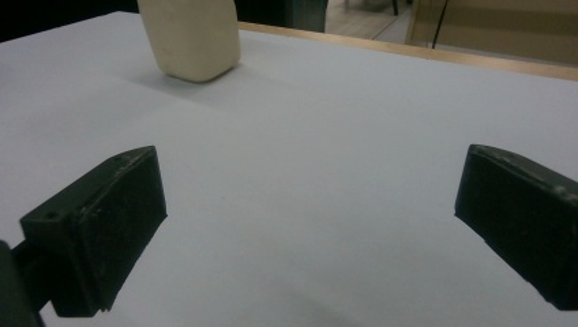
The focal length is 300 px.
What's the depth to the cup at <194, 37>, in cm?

approx. 29.6 cm

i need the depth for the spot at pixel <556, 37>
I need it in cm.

approx. 117.3 cm

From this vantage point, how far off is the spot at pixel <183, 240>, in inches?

approx. 6.9 in

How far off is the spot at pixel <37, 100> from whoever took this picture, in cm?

approx. 32.1 cm

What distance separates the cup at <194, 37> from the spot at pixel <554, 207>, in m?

approx. 0.309 m

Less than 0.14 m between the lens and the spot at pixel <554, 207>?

yes

